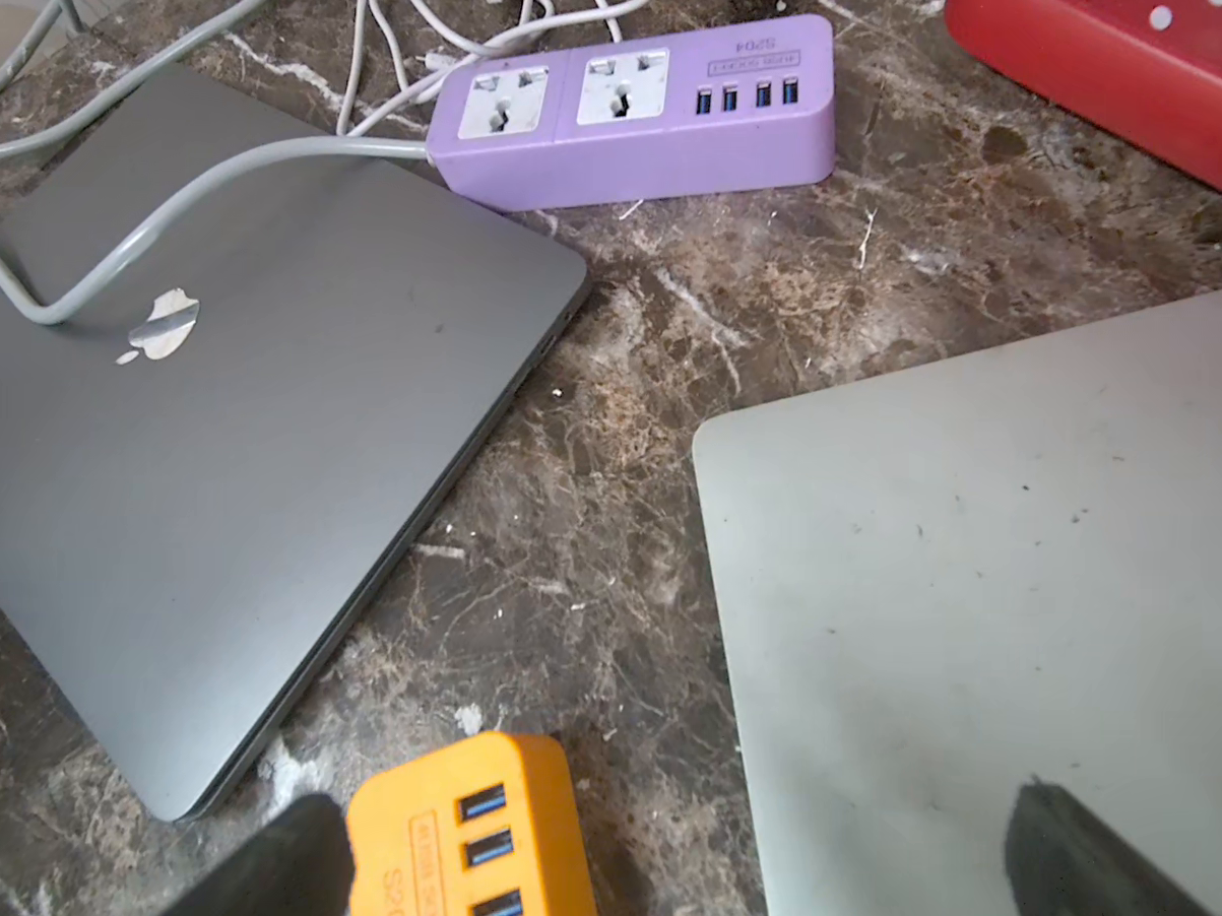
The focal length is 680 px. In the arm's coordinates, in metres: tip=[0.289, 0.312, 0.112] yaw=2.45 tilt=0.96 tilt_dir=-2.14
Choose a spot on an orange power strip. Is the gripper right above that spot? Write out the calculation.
Orange power strip: at (477, 888)
Spot straight below the gripper: (746, 826)
Error right in the picture ~ -0.061 m
Error up in the picture ~ -0.013 m
Picture right, in the arm's axes = (cos(yaw), sin(yaw)) = (cos(2.45), sin(2.45)) = (-0.770, 0.638)
Picture up, in the arm's axes = (-sin(yaw), cos(yaw)) = (-0.638, -0.770)
Move = error right * picture right + error up * picture up = -0.061 * (-0.770, 0.638) + (-0.013) * (-0.638, -0.770) = (0.055, -0.029) m
Goal = tip + move = (0.289, 0.312) + (0.055, -0.029) = (0.344, 0.283) m
Length of the move = sqrt(0.055**2 + (-0.029)**2) = 0.062 m
Lined up (within 0.02 m)? 0.062 >= 0.02, so no
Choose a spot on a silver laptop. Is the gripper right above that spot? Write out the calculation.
Silver laptop: at (1182, 571)
Spot straight below the gripper: (746, 826)
Error right in the picture ~ 0.114 m
Error up in the picture ~ 0.054 m
Picture right, in the arm's axes = (cos(yaw), sin(yaw)) = (cos(2.45), sin(2.45)) = (-0.770, 0.638)
Picture up, in the arm's axes = (-sin(yaw), cos(yaw)) = (-0.638, -0.770)
Move = error right * picture right + error up * picture up = 0.114 * (-0.770, 0.638) + 0.054 * (-0.638, -0.770) = (-0.122, 0.031) m
Goal = tip + move = (0.289, 0.312) + (-0.122, 0.031) = (0.167, 0.343) m
Length of the move = sqrt((-0.122)**2 + 0.031**2) = 0.126 m
Lined up (within 0.02 m)? 0.126 >= 0.02, so no
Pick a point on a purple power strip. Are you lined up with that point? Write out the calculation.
Purple power strip: at (636, 114)
Spot straight below the gripper: (746, 826)
Error right in the picture ~ -0.028 m
Error up in the picture ~ 0.217 m
Picture right, in the arm's axes = (cos(yaw), sin(yaw)) = (cos(2.45), sin(2.45)) = (-0.770, 0.638)
Picture up, in the arm's axes = (-sin(yaw), cos(yaw)) = (-0.638, -0.770)
Move = error right * picture right + error up * picture up = -0.028 * (-0.770, 0.638) + 0.217 * (-0.638, -0.770) = (-0.117, -0.185) m
Goal = tip + move = (0.289, 0.312) + (-0.117, -0.185) = (0.172, 0.127) m
Length of the move = sqrt((-0.117)**2 + (-0.185)**2) = 0.219 m
Lined up (within 0.02 m)? 0.219 >= 0.02, so no
